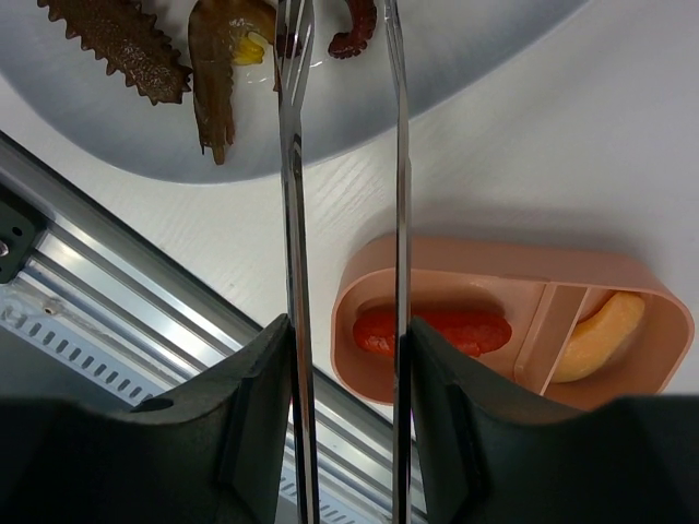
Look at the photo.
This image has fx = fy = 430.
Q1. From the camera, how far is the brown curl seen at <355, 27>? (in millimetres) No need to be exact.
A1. 181 mm.

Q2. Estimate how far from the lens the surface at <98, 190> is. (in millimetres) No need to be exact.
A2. 252 mm.

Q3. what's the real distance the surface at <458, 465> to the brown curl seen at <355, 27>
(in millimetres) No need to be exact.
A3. 174 mm.

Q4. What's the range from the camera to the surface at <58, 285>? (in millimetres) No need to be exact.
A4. 293 mm.

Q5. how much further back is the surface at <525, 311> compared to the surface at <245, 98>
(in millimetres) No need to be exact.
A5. 62 mm.

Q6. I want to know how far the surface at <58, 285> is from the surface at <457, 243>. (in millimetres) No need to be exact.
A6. 269 mm.

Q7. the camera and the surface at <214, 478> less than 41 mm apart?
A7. No.

